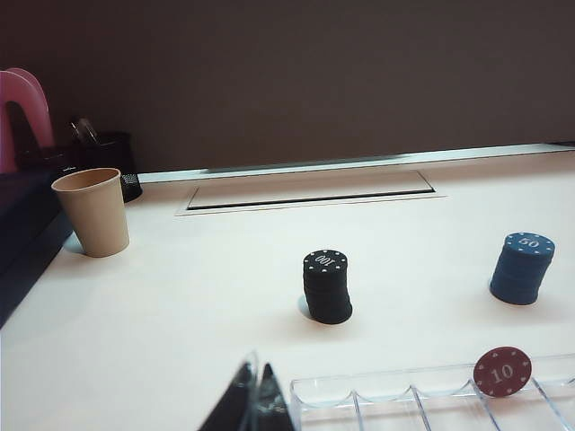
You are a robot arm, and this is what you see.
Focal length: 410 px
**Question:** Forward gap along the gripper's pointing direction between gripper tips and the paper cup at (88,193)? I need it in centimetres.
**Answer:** approx. 34.3 centimetres

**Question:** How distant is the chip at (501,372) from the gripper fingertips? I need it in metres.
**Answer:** approx. 0.230 metres

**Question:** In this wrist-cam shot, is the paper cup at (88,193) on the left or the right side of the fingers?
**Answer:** left

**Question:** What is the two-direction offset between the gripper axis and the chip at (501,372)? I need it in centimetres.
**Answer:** right by 14.1 centimetres, down by 13.7 centimetres

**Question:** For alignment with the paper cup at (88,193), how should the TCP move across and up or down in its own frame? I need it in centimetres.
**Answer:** left by 22.3 centimetres, down by 11.8 centimetres

